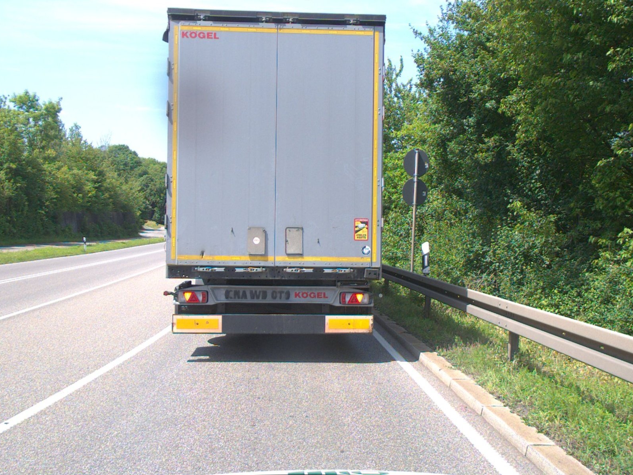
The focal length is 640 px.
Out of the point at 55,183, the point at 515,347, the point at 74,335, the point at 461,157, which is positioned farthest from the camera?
the point at 55,183

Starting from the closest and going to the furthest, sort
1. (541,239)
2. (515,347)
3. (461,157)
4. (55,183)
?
(515,347) < (541,239) < (461,157) < (55,183)

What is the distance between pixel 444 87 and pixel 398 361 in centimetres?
885

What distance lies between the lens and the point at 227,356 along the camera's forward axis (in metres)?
7.92

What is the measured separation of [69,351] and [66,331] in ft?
6.05

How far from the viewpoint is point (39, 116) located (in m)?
62.5

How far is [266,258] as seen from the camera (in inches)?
292

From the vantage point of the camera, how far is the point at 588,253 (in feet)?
40.3

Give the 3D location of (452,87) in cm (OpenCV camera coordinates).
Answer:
(322, -340, 1522)

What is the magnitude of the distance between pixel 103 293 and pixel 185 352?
837 cm

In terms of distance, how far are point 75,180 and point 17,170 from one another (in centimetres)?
1929

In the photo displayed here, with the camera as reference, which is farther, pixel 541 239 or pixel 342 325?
pixel 541 239

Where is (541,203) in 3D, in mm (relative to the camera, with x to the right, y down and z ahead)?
(4800, -697, 13762)

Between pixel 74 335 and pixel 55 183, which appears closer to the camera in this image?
pixel 74 335

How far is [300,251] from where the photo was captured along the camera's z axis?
25.4ft

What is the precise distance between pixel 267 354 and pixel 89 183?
69414 millimetres

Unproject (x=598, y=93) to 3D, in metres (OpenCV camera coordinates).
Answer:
(4.52, -2.19, 10.30)

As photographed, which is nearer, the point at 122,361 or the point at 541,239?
the point at 122,361

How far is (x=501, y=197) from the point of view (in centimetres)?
1490

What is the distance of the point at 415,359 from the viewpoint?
25.9 feet

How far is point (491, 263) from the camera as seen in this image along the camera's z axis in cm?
1512

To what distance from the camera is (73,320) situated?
10.8 m

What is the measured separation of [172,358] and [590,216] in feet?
29.6
